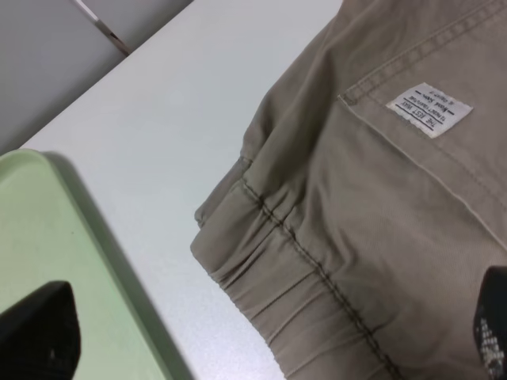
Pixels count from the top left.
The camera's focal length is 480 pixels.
the sewn label width, estimated (cm)	3
the sewn label z distance from camera (cm)	23
